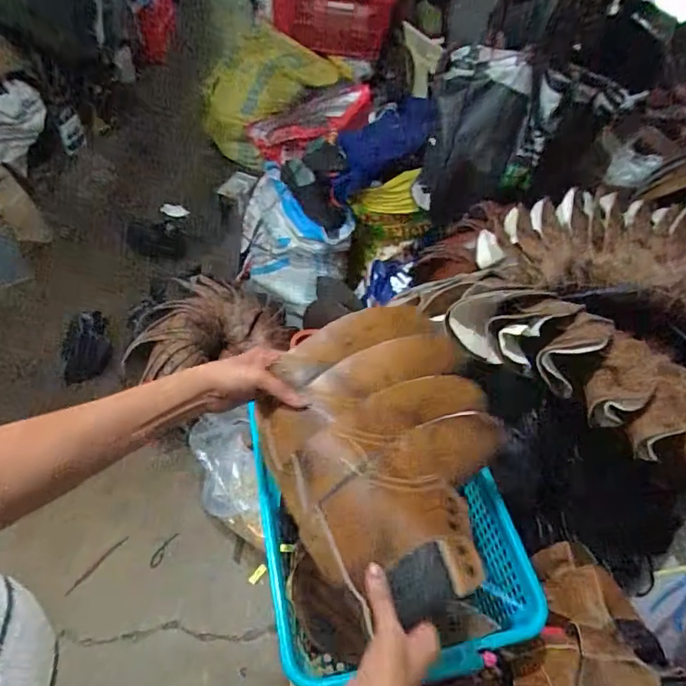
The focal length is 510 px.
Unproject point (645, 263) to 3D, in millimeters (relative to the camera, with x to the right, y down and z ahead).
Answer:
(705, -185, 1189)

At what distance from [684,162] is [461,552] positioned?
1.501 meters

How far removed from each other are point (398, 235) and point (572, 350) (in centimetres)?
93.6

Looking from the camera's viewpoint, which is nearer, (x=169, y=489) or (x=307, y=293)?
(x=169, y=489)

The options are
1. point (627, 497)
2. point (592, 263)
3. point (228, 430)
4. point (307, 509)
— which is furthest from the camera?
point (228, 430)

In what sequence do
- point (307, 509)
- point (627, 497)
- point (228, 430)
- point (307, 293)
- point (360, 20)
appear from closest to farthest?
point (307, 509) → point (627, 497) → point (228, 430) → point (307, 293) → point (360, 20)

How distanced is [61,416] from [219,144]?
2.371 m

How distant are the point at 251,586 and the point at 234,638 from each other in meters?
0.121

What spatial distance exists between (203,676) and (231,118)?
2282 millimetres

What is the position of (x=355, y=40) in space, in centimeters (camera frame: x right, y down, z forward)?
(5.9, -144.2, 243.1)

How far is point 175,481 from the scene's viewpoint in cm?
144.5

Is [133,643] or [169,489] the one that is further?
[169,489]

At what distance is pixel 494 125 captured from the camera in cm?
128.4

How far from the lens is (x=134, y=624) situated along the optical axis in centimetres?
121.5

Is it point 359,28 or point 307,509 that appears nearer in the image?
point 307,509

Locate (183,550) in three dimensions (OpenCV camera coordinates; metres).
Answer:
(-0.421, 0.549, 1.348)

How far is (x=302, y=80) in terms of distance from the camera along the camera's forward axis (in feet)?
8.157

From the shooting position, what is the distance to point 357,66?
8.563 ft

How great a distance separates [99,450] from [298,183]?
4.232ft

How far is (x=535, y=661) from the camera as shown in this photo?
0.625m

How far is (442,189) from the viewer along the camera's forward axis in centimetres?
143.3

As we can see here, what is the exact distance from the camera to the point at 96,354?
1826 mm

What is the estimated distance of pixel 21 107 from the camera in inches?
89.87
